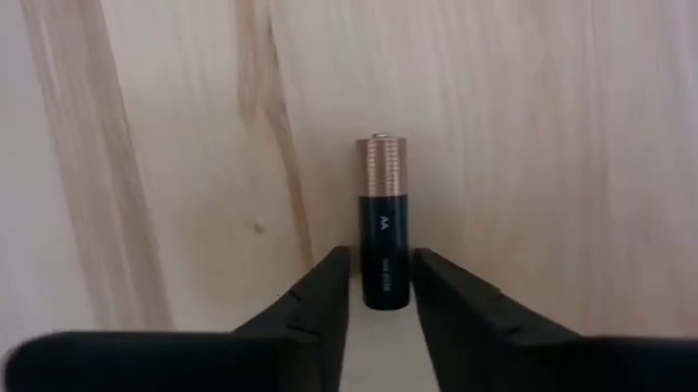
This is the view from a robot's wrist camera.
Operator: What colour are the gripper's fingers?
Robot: The gripper's fingers are black.
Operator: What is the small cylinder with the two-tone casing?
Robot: A AA battery
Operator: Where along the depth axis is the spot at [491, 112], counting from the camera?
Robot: roughly 10 centimeters
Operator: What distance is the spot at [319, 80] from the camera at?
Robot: roughly 10 centimeters
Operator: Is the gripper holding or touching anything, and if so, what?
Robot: It's around or gripping a AA battery
